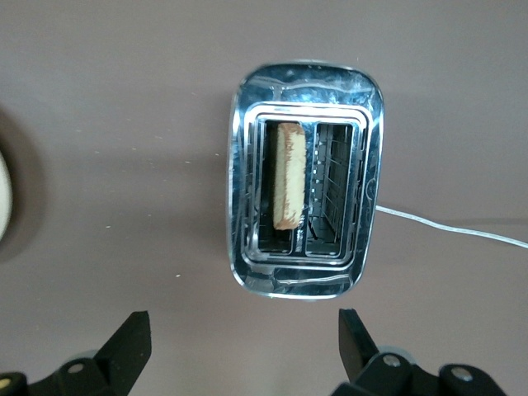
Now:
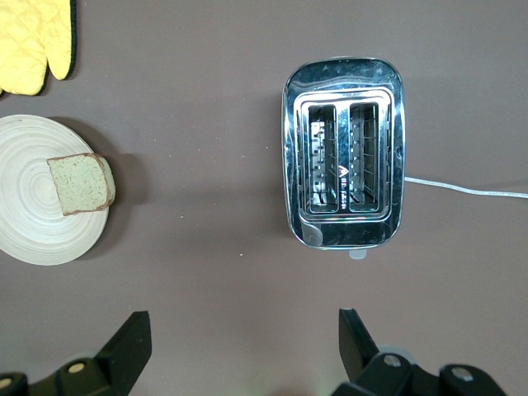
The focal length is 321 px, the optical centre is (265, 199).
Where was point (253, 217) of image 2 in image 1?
[195, 234]
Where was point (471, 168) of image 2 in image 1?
[443, 201]
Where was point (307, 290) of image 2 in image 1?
[251, 320]
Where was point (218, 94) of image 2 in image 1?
[161, 83]
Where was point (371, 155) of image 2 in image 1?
[337, 185]
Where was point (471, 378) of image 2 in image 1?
on the gripper
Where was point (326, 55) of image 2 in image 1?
[295, 54]
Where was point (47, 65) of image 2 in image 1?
out of view
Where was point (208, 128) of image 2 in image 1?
[146, 123]
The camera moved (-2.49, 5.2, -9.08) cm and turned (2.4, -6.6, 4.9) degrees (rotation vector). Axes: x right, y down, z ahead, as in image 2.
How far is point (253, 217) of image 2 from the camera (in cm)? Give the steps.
Same point in image 1: (195, 234)
Lens distortion: small
Corrected for the turn = (195, 234) rotated by (-2.4, 6.6, -4.9) degrees = (236, 251)
Disparity in y = 251 - 217 = 34 px
Pixels from centre = 251 - 199 = 52 px
Depth = (focal length * move down - pixels from centre * move ahead) / disparity = (321 * 5.2 - 52 * (-9.08)) / 34 = (1669.2 - (-472.16)) / 34 = 2141.36 / 34 = 63.0 cm
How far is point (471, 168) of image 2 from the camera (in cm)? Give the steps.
Same point in image 1: (443, 201)
Lens distortion: small
Corrected for the turn = (443, 201) rotated by (-2.4, 6.6, -4.9) degrees = (495, 197)
Disparity in y = 197 - 168 = 29 px
Pixels from centre = 197 - 199 = -2 px
Depth = (focal length * move down - pixels from centre * move ahead) / disparity = (321 * 5.2 - (-2) * (-9.08)) / 29 = (1669.2 - 18.16) / 29 = 1651.04 / 29 = 56.9 cm
